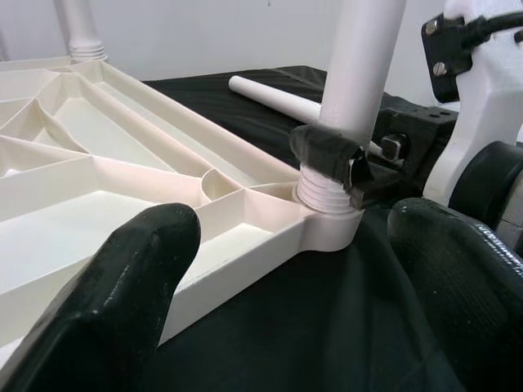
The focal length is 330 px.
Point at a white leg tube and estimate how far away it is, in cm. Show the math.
Pixel: (86, 46)
Opposite edges: (69, 33), (94, 26)
Span in pixels = sqrt((94 - 69)^2 + (33 - 26)^2) = 26 px
Real span ≈ 3.3 cm
Distance = focal length * real span / span in pixels = 330 * 3.3 / 26 = 41.9 cm
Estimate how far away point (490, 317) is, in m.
0.06
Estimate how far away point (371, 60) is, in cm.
18.1
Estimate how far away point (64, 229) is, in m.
0.20
